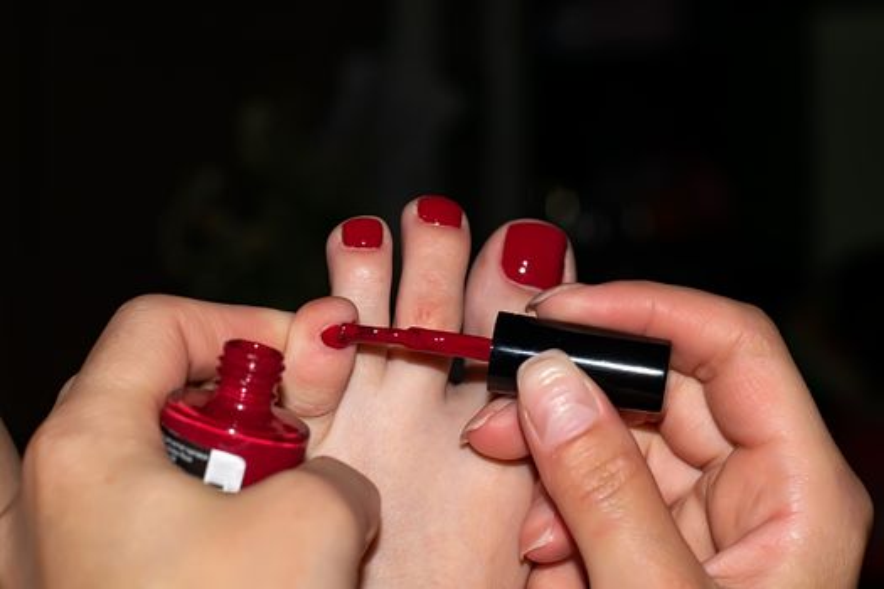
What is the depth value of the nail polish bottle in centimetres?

34.7

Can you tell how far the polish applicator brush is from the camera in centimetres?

37.1

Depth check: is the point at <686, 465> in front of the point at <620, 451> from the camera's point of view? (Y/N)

N.

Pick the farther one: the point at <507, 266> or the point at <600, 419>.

point at <507, 266>

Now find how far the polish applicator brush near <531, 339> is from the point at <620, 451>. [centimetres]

3.0

